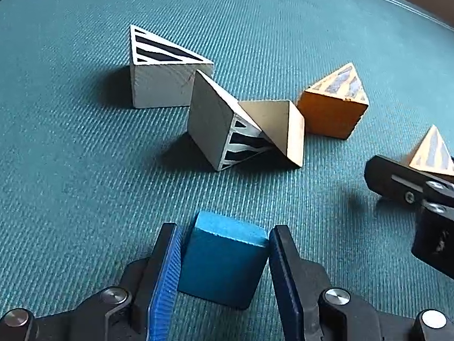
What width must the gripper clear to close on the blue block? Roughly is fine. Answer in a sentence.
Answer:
That'd be about 3 centimetres.
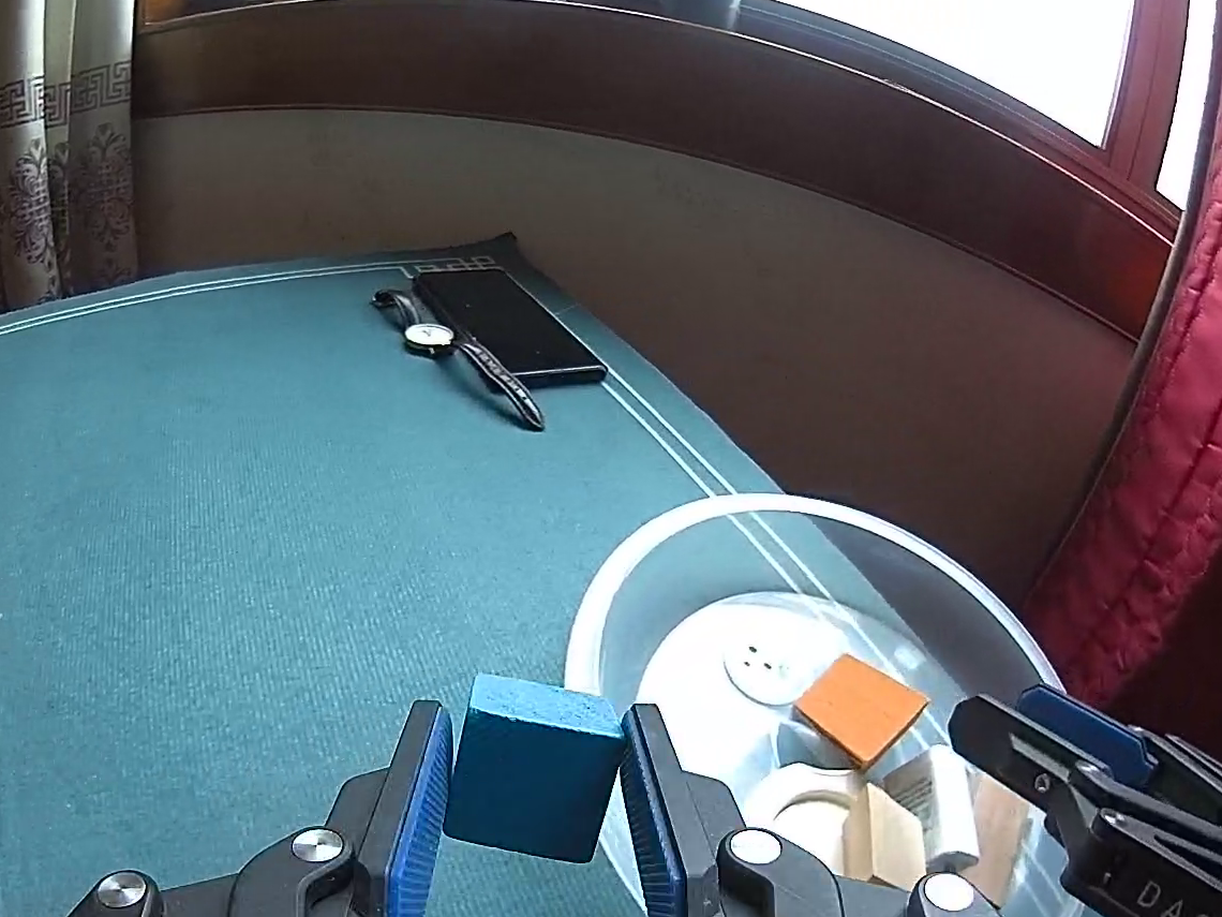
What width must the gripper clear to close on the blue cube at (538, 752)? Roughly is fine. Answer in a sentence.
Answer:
That'd be about 3 centimetres.
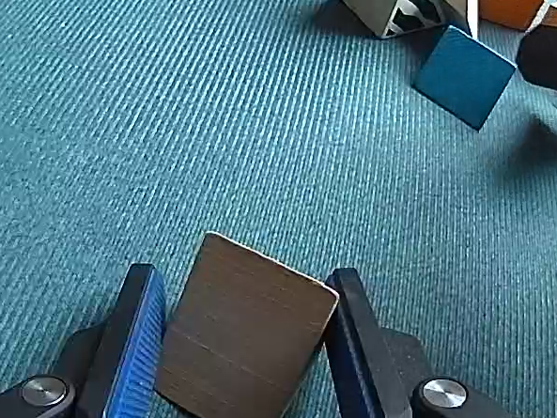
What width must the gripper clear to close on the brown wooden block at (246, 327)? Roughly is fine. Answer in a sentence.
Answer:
That'd be about 3 centimetres.
